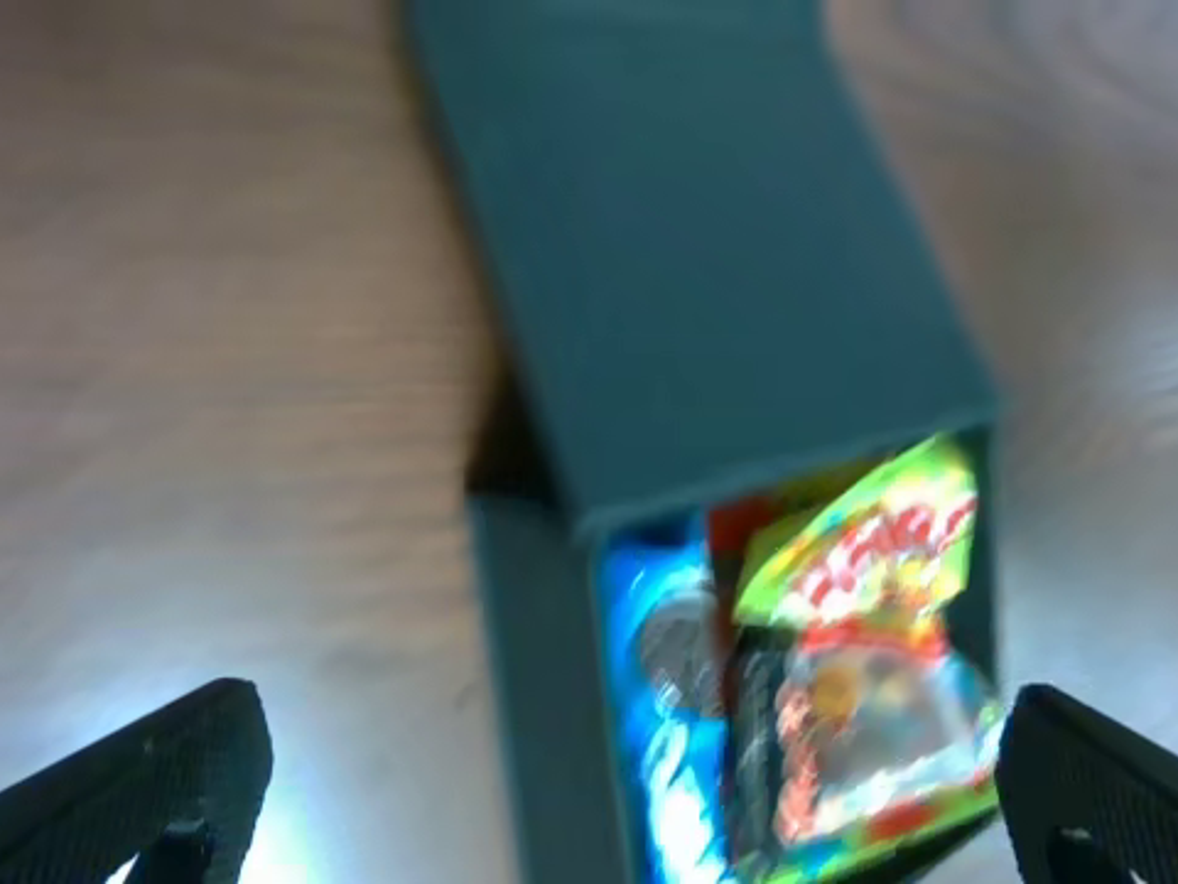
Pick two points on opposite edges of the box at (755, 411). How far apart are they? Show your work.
Real size ~ 19.9 cm
Edge pixels: (481, 447), (987, 382)
Size in the image = sqrt((987 - 481)**2 + (447 - 382)**2) = 510 px
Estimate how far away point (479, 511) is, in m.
0.28
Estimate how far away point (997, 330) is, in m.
0.46
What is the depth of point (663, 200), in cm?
27.3
